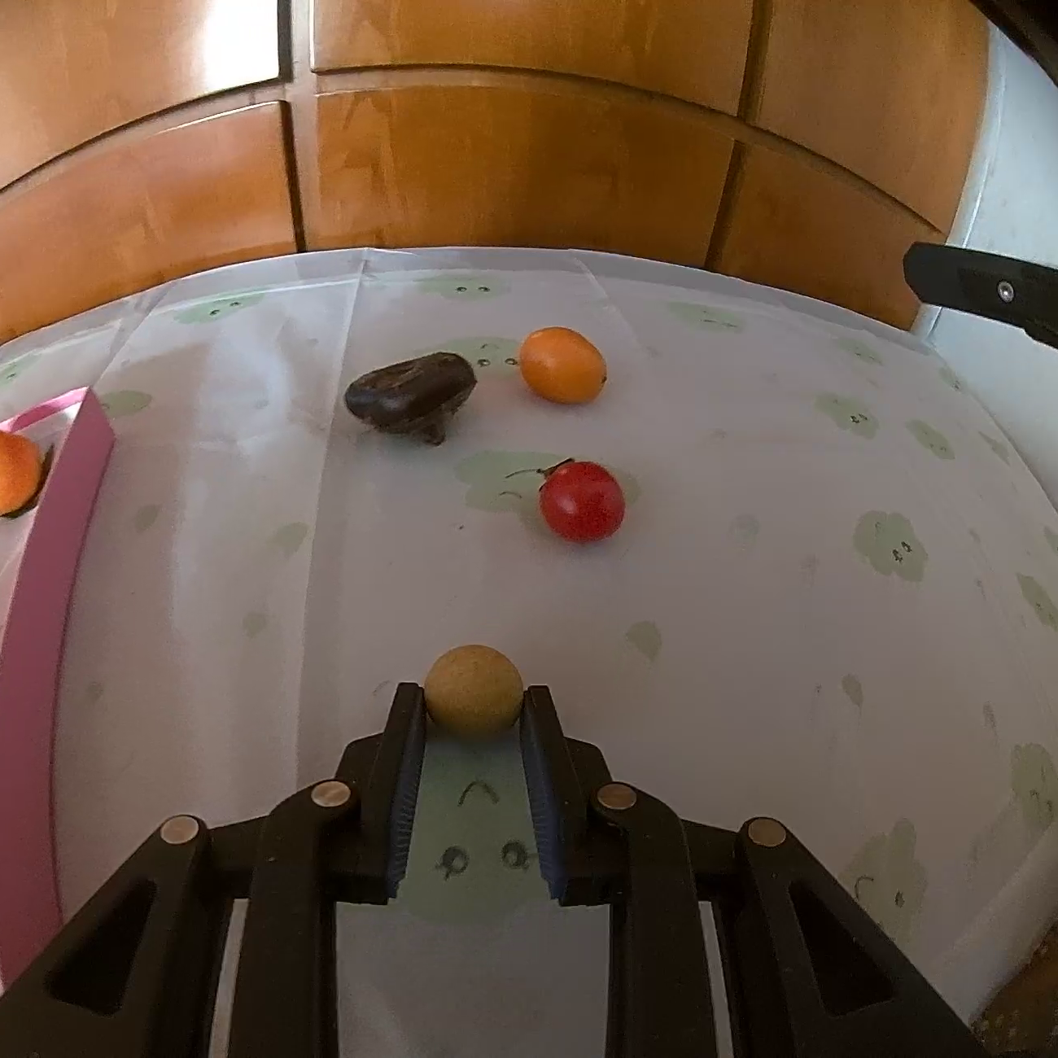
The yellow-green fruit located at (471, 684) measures 0.02 m across.
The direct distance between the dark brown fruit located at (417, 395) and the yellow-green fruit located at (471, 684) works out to 0.11 m.
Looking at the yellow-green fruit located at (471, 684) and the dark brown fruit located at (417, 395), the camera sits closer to the yellow-green fruit.
